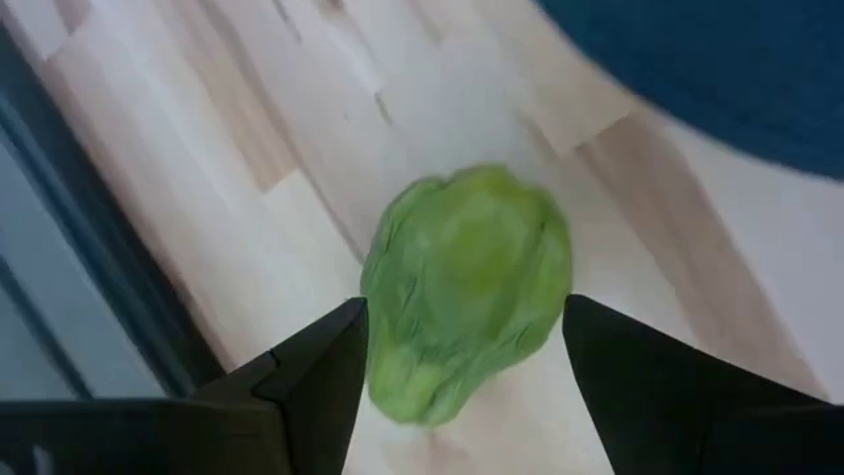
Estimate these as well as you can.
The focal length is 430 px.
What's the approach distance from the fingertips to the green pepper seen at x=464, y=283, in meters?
0.013 m.
